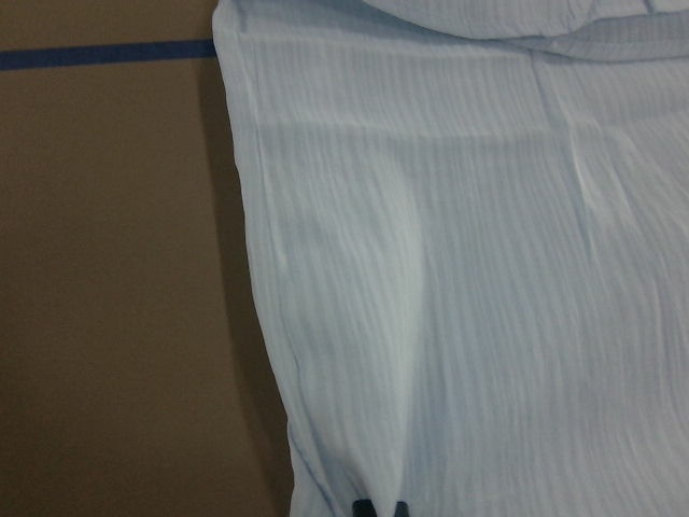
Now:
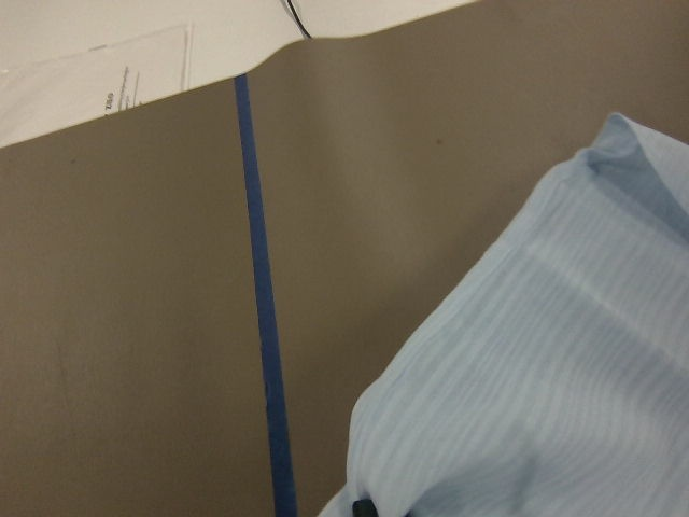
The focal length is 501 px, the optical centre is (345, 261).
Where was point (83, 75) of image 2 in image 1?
out of view
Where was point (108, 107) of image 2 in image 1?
out of view
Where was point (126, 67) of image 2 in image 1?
out of view
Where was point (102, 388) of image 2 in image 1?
out of view
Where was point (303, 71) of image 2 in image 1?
out of view
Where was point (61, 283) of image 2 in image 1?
out of view
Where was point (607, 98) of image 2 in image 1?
out of view
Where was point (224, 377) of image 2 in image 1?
out of view
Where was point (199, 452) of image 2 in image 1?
out of view
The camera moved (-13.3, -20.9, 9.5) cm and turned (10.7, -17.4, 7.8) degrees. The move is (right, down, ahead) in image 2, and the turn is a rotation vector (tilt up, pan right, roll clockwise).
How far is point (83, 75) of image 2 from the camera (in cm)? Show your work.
Same point in image 1: out of view, so can't triangulate
Depth by eye ≈ 60.3 cm
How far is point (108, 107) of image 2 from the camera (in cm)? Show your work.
Same point in image 1: out of view, so can't triangulate
Depth by eye ≈ 56.1 cm
